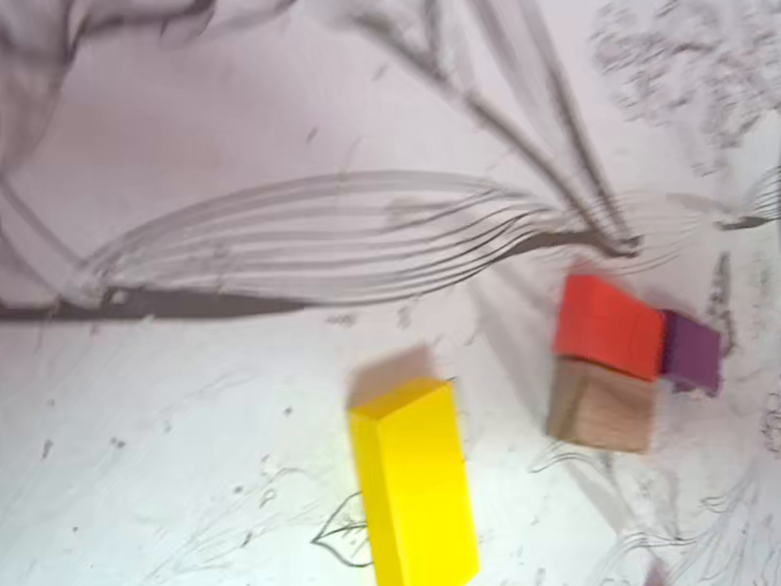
Input: If the yellow rectangular block at (406, 428) and the plain-wood block at (601, 404) swapped places, would the yellow rectangular block at (406, 428) end up farther left in the picture?
Options: no | yes
Output: no
Input: Does a push to the right in the image carry the red block at (613, 333) away from or toward the yellow rectangular block at (406, 428)?
Options: toward | away from
Output: away from
